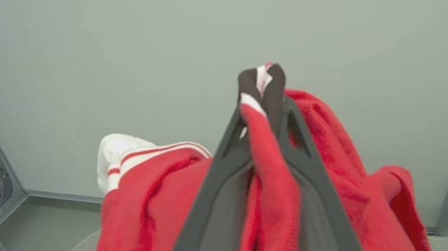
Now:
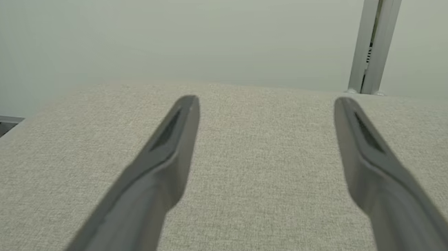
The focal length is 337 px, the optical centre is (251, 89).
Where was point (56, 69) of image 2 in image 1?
[80, 145]
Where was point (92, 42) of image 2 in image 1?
[117, 116]
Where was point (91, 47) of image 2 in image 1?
[117, 120]
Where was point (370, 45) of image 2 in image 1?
out of view
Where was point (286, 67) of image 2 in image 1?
[373, 142]
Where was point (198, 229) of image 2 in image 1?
out of view
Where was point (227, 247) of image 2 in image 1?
out of view
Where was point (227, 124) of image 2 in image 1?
out of view
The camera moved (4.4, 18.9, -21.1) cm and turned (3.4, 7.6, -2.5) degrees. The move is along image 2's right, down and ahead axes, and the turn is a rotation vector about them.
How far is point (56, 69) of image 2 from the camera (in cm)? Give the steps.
In image 1: (80, 145)
Lens distortion: small
With the camera's turn undone = (80, 145) rotated by (-3.4, -7.6, 2.5) degrees = (14, 162)
Disparity in y = 162 − 69 = 93 px
Pixels from centre = 162 − 89 = 73 px
Depth = (focal length × move down − pixels from centre × move ahead) ÷ disparity = (337 × 18.9 − 73 × (-21.1)) ÷ 93 = (6369.3 − (-1540.3)) ÷ 93 = 7909.6 ÷ 93 = 85.0 cm
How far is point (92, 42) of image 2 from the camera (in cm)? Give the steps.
In image 1: (117, 116)
Lens distortion: small
With the camera's turn undone = (117, 116) rotated by (-3.4, -7.6, 2.5) degrees = (59, 131)
Disparity in y = 131 − 42 = 89 px
Pixels from centre = 131 − 89 = 42 px
Depth = (focal length × move down − pixels from centre × move ahead) ÷ disparity = (337 × 18.9 − 42 × (-21.1)) ÷ 89 = (6369.3 − (-886.2)) ÷ 89 = 7255.5 ÷ 89 = 81.5 cm
